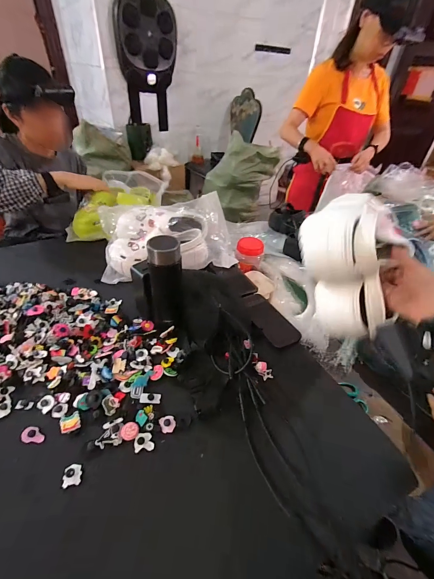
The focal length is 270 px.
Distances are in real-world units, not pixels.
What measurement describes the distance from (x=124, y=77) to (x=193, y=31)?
0.67 metres

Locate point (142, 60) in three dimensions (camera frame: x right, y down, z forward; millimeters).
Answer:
(-578, -1778, 2090)

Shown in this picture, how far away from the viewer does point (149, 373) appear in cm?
50.6

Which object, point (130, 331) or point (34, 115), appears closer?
point (130, 331)

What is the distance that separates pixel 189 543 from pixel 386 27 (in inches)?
62.71

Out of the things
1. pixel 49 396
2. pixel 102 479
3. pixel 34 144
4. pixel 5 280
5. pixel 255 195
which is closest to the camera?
pixel 102 479

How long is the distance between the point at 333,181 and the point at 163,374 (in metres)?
1.13

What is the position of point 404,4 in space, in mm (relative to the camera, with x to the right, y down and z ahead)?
(661, -1004, 946)

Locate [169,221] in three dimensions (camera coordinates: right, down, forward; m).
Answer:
(-0.130, -0.186, 0.738)

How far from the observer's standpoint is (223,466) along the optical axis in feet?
1.31

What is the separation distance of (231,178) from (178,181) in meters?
0.49

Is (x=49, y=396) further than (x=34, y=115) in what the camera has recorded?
No

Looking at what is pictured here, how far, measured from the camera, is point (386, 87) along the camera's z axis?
1.22 m

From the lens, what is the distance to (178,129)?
2.52m

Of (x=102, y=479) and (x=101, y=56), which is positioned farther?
(x=101, y=56)

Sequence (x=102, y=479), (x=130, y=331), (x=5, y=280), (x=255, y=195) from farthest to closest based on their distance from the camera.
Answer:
(x=255, y=195) > (x=5, y=280) > (x=130, y=331) > (x=102, y=479)

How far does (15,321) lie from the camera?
56.5 cm

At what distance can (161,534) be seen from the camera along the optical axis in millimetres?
346

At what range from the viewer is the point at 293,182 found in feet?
4.74

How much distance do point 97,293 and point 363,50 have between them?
4.407 feet

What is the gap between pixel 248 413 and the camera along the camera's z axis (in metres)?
0.46

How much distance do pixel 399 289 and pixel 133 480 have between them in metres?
0.46

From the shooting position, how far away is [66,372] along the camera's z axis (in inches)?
19.52
